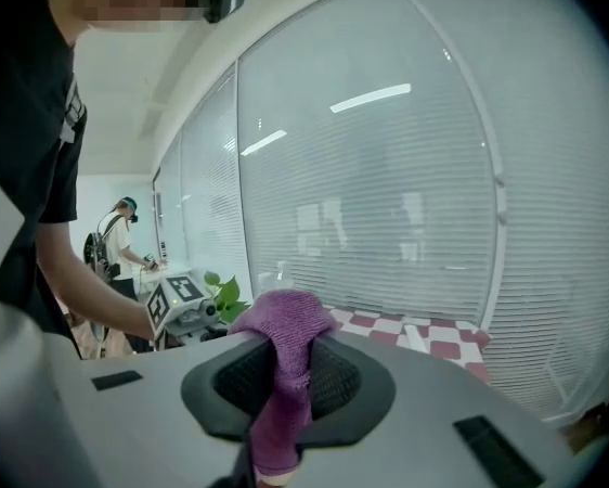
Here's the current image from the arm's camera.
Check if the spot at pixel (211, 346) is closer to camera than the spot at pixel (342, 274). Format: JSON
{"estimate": true}

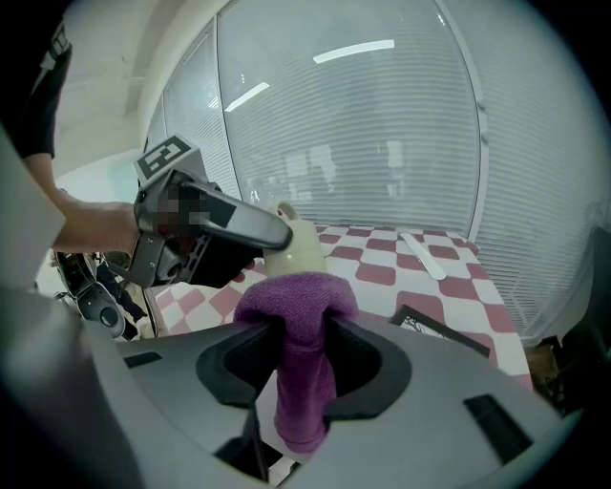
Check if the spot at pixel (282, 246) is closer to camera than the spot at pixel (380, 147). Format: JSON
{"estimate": true}

